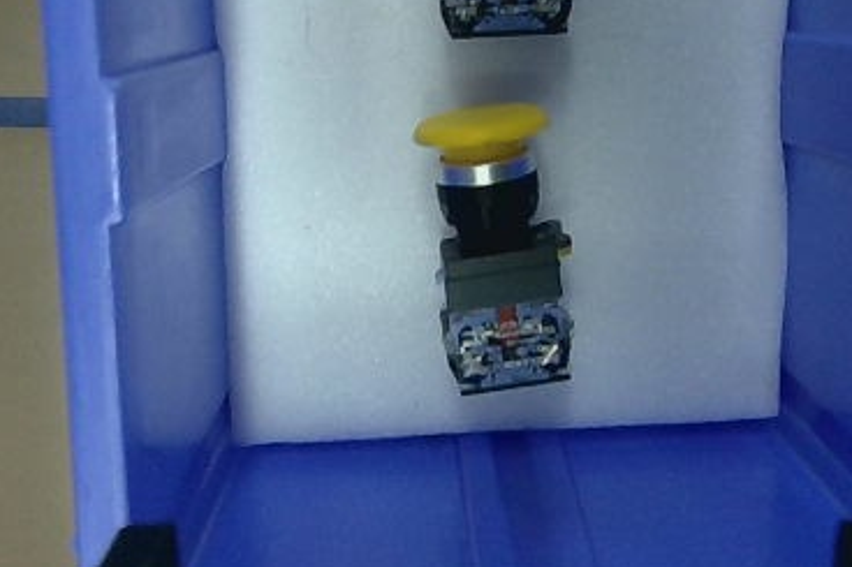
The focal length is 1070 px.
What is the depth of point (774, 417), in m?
0.31
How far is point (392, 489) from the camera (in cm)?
28.6
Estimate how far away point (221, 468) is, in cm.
29.1
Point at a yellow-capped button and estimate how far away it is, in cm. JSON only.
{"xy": [485, 133], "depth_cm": 27.1}
